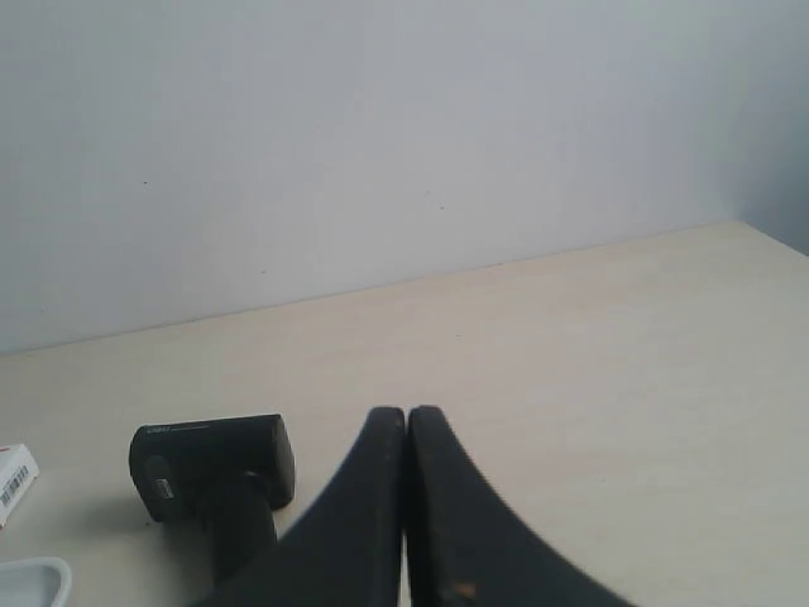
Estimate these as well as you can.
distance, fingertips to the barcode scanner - 31 centimeters
